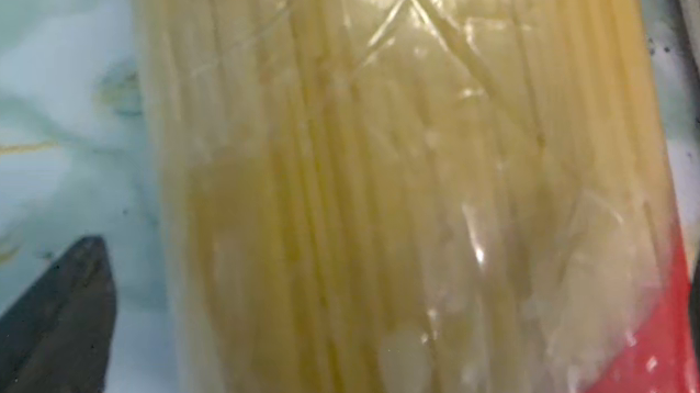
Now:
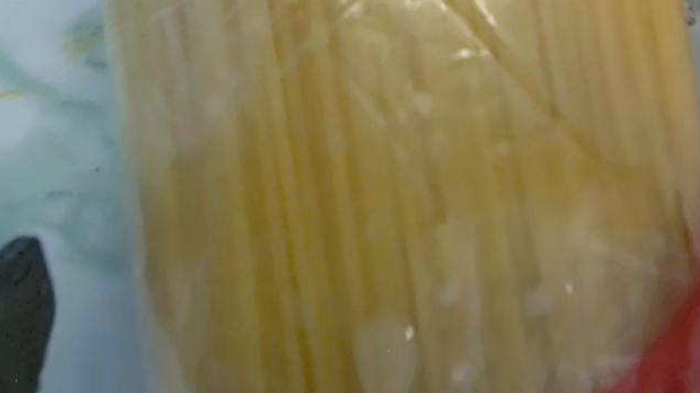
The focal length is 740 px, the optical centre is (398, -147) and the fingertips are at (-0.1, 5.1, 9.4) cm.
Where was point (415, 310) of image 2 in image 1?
[428, 320]
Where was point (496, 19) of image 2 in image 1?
[490, 61]
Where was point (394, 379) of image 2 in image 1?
[412, 382]
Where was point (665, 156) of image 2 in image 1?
[635, 174]
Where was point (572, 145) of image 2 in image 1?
[556, 168]
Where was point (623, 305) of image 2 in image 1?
[603, 306]
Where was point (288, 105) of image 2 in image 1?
[315, 146]
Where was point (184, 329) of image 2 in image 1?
[226, 349]
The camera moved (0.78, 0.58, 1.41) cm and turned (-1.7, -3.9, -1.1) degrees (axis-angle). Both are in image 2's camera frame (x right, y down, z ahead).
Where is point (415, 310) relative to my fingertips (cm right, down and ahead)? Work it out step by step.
In image 1: (428, 320)
Lens distortion: small
Without the rotation = (428, 320) rotated by (1.7, 3.9, 1.1) degrees = (469, 293)
Shift in x = 469 - 415 = 54 px
Pixels from centre = 469 - 398 = 71 px
Depth = (focal length × move right - pixels from centre × move ahead) / shift = (740 × 0.78 - 71 × 1.41) / 54 = (577.2 - 100.11) / 54 = 477.09 / 54 = 8.8 cm
Right of the camera ≈ 0.2 cm
Down from the camera ≈ 5.1 cm
From the fingertips = (right, down, depth) - fingertips = (0.2, 5.1, 8.8) - (-0.1, 5.1, 9.4) = (0.3, 0.0, -0.6) cm
Would closing now pinch that exact spot? yes
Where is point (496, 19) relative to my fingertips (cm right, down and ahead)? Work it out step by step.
In image 1: (490, 61)
Lens distortion: small
Without the rotation = (490, 61) rotated by (1.7, 3.9, 1.1) degrees = (537, 42)
Shift in x = 537 - 496 = 41 px
Pixels from centre = 537 - 398 = 139 px
Depth = (focal length × move right - pixels from centre × move ahead) / shift = (740 × 0.78 - 139 × 1.41) / 41 = (577.2 - 195.99) / 41 = 381.21 / 41 = 9.3 cm
Right of the camera = (x - centre x) × depth / focal length = (496 - 398) × 9.3 / 740 = 1.2 cm
Down from the camera = (y - centre y) × depth / focal length = (19 - (-147)) × 9.3 / 740 = 2.1 cm
From the fingertips = (right, down, depth) - fingertips = (1.2, 2.1, 9.3) - (-0.1, 5.1, 9.4) = (1.3, -3.0, -0.1) cm
Would closing now pinch that exact spot? no
